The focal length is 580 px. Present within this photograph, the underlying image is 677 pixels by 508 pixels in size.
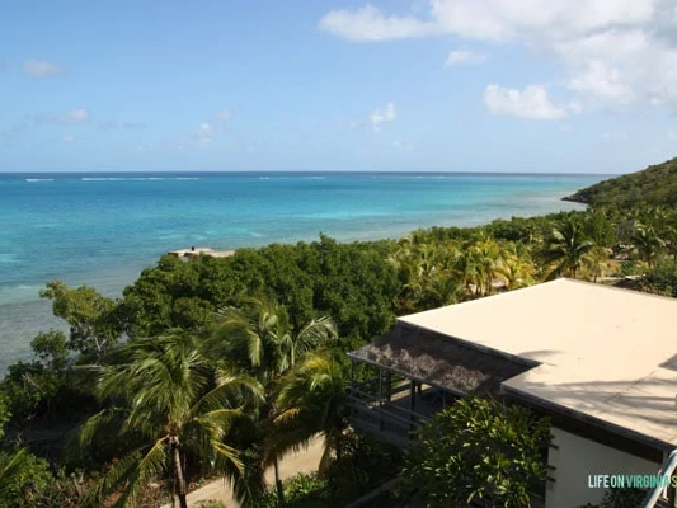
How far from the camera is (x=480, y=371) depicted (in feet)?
36.1

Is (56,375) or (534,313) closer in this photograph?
(534,313)

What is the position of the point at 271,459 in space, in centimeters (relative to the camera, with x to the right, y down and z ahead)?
(-144, 439, 1234)

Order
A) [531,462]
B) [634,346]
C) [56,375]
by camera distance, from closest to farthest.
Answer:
1. [531,462]
2. [634,346]
3. [56,375]

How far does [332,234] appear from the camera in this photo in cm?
6762

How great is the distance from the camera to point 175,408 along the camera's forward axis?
10.2m

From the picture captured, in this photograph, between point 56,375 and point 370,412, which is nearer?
point 370,412

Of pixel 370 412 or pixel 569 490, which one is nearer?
pixel 569 490

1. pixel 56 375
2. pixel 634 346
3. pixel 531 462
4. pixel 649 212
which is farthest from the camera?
pixel 649 212

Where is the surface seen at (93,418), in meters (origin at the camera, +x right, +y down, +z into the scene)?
(-4.57, 3.07, 10.88)

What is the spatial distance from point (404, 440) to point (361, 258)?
1087 centimetres

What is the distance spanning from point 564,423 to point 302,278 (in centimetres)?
1262

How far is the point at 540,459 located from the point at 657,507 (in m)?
1.81

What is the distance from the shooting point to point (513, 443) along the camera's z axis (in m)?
8.46

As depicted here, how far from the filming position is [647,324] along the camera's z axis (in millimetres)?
12943

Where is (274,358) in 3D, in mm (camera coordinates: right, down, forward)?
(-1474, 2439, 13425)

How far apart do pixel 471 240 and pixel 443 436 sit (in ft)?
86.7

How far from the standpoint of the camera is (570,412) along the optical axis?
8.47 meters

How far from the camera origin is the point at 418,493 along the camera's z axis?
35.4 feet

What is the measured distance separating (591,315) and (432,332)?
434 centimetres

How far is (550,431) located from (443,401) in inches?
137

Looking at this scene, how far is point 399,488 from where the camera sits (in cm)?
1285

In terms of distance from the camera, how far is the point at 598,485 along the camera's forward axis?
28.0 feet
